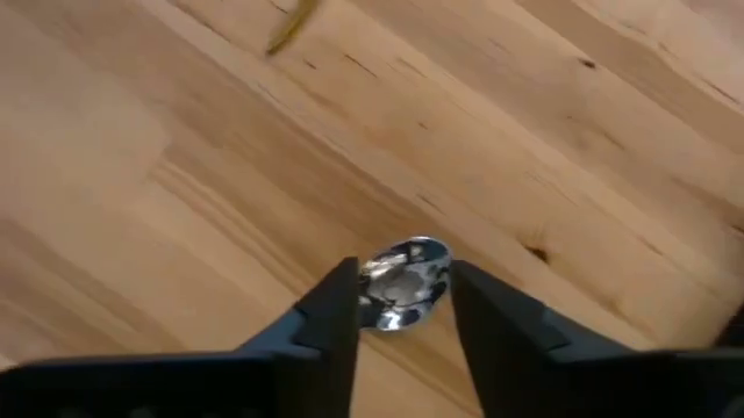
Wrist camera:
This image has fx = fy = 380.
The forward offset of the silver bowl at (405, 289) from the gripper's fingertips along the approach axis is 4.2 centimetres.
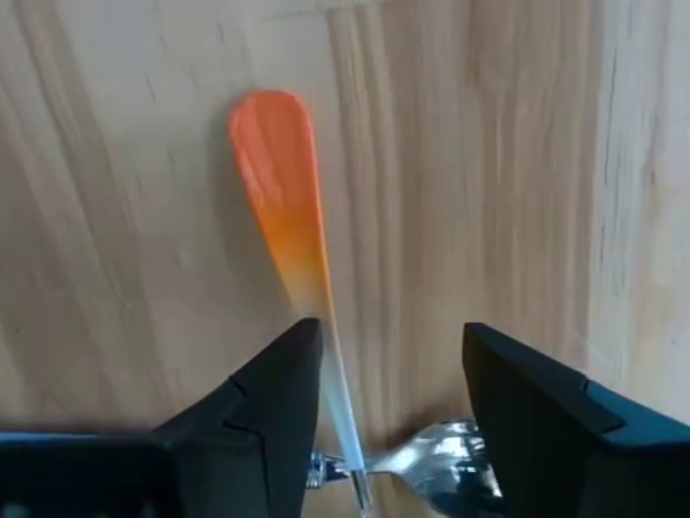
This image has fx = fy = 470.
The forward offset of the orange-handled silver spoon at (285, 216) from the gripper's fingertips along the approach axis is 0.7 centimetres.
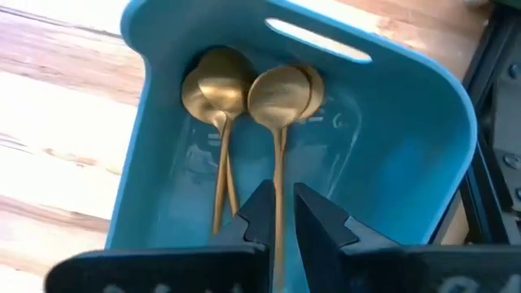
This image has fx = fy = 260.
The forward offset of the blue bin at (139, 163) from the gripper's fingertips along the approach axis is 3.5 centimetres.
